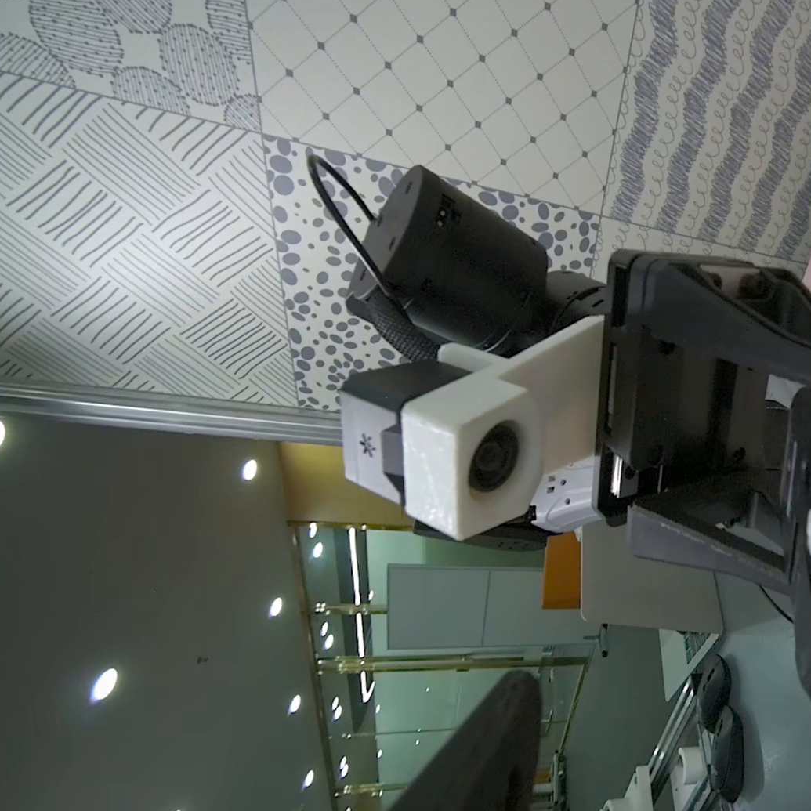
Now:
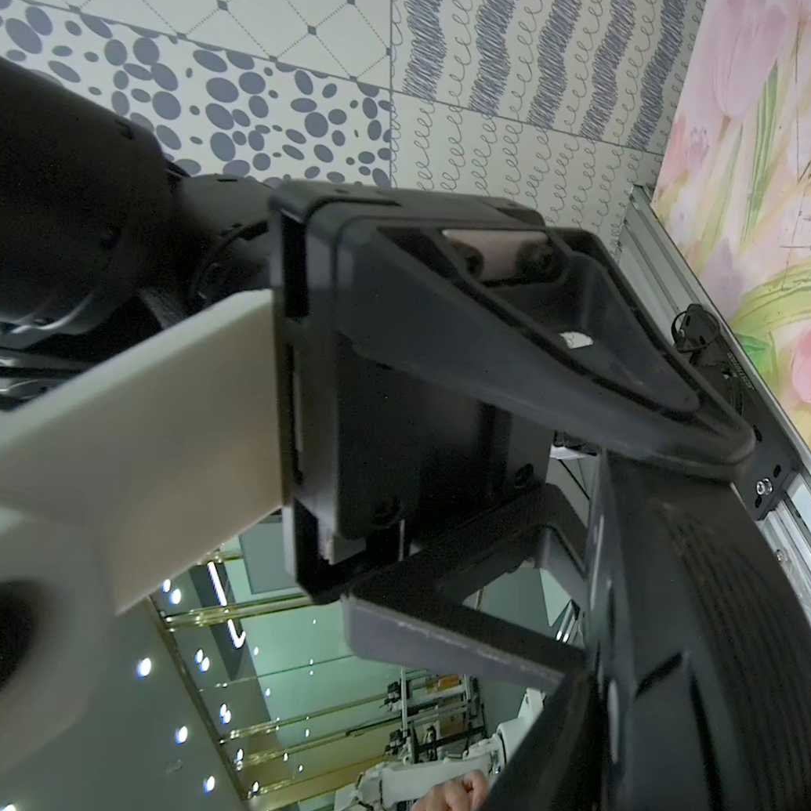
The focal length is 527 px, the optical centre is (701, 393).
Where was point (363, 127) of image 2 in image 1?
[577, 242]
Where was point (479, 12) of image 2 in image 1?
[672, 158]
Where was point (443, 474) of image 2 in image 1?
[692, 454]
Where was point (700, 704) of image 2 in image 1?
moved
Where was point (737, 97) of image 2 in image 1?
out of view
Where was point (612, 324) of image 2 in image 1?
moved
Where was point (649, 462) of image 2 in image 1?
moved
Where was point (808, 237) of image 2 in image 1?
out of view
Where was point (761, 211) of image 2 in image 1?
out of view
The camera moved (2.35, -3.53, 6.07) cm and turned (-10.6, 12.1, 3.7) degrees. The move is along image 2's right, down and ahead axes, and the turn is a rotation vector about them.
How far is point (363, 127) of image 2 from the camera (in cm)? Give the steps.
Match in image 1: (577, 242)
Lens distortion: small, but non-square pixels can throw off triangulation
Depth by eye ~ 49.5 cm
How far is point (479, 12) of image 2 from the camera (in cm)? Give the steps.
Match in image 1: (672, 158)
Lens distortion: small, but non-square pixels can throw off triangulation
Depth by eye ~ 47.4 cm
